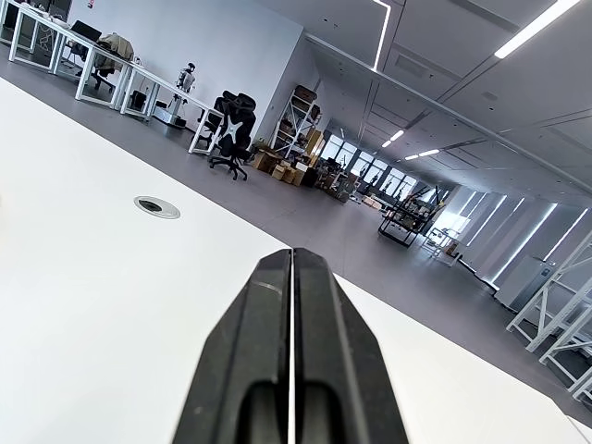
Operator: Okay, the surface at <576, 431> versus the surface at <127, 322>: which one's closer to the camera?
(1) the surface at <576, 431> (2) the surface at <127, 322>
Robot: 2
Operator: Quick one: depth of the surface at <131, 188>?
(1) 171 centimetres (2) 40 centimetres (3) 350 centimetres (4) 83 centimetres
Robot: 2
Operator: For this photo, is the surface at <150, 193> or the surface at <315, 258> closer to the camera?
(1) the surface at <150, 193> (2) the surface at <315, 258>
Robot: 2
Operator: The surface at <127, 334> — depth?
(1) 6 centimetres (2) 3 centimetres (3) 10 centimetres (4) 19 centimetres
Robot: 4
Operator: What's the depth of the surface at <68, 235> in this frame?
(1) 25 centimetres (2) 50 centimetres (3) 13 centimetres
Robot: 1
Operator: Can you estimate how far the surface at <576, 431> is from the surface at <68, 235>?
(1) 16 centimetres (2) 34 centimetres (3) 149 centimetres (4) 71 centimetres
Robot: 4
